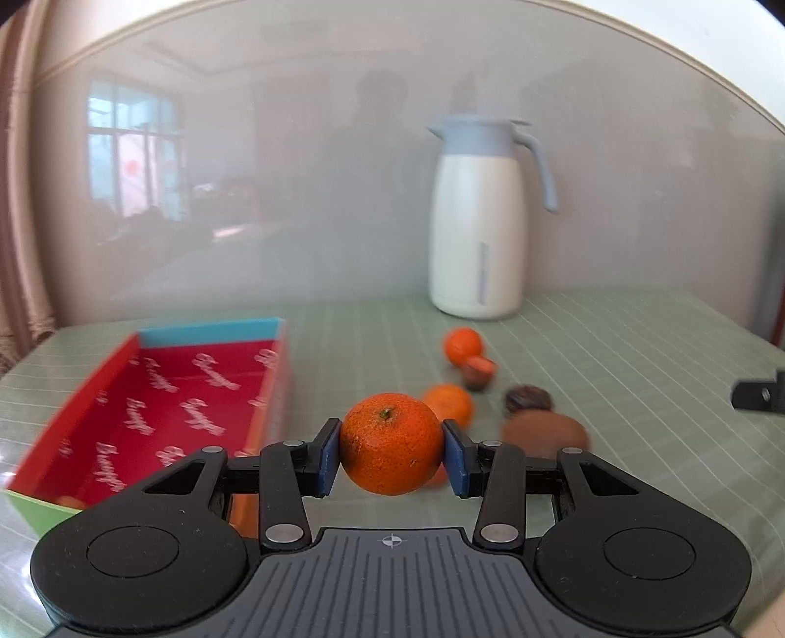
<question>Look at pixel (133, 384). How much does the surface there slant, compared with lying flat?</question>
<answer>87 deg</answer>
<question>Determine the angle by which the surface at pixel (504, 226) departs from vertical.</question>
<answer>7 deg</answer>
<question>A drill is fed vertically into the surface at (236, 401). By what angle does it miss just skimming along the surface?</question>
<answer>88 deg</answer>
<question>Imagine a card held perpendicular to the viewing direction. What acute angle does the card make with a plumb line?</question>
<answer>23 deg</answer>
